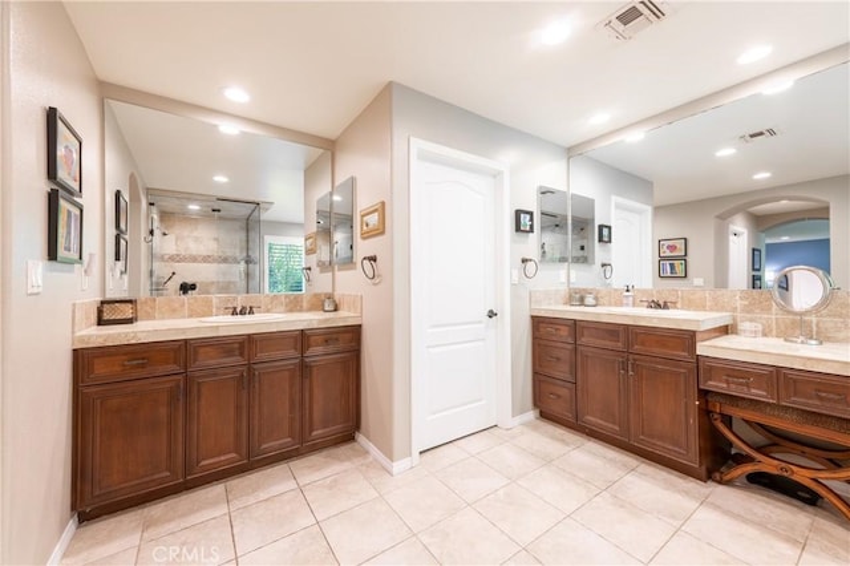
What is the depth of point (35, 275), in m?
1.342
